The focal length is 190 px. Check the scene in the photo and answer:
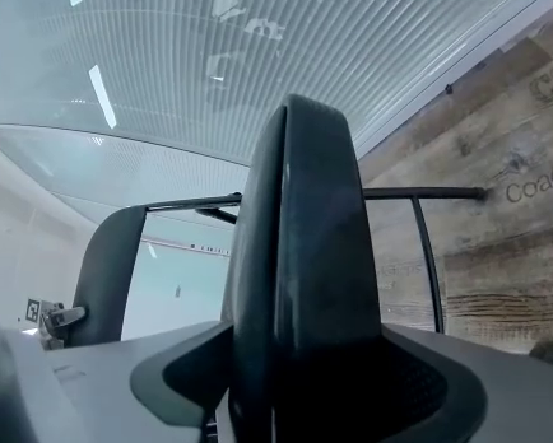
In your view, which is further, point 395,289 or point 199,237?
point 199,237

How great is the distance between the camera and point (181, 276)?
3.814m

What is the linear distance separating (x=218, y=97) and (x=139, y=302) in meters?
4.326

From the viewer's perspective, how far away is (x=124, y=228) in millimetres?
406

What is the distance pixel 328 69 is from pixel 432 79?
29.9cm

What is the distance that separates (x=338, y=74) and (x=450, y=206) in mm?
466

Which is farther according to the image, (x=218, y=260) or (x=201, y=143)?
(x=218, y=260)

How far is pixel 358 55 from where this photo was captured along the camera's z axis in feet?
1.273

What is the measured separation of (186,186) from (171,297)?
11.121ft

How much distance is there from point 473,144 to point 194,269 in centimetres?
444.0

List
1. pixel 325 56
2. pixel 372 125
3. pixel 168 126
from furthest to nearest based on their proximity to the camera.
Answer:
pixel 168 126 > pixel 372 125 > pixel 325 56

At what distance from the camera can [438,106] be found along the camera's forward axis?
387 mm

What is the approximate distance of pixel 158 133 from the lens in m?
0.751

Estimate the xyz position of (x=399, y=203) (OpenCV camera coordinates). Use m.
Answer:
(0.363, -0.059, 0.500)

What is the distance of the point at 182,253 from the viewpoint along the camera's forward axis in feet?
13.092

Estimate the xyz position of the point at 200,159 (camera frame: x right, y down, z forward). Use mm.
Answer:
(-357, -288, 868)

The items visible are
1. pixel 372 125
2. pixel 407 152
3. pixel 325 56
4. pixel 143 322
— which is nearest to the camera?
pixel 325 56

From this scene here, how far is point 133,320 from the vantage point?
126.42 inches

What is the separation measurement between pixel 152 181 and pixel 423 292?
4.836 ft

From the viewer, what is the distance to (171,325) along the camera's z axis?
341.5cm

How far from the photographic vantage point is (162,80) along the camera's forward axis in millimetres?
519

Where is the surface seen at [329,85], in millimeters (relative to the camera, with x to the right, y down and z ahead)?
(146, -409, 495)

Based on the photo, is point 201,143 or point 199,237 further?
point 199,237
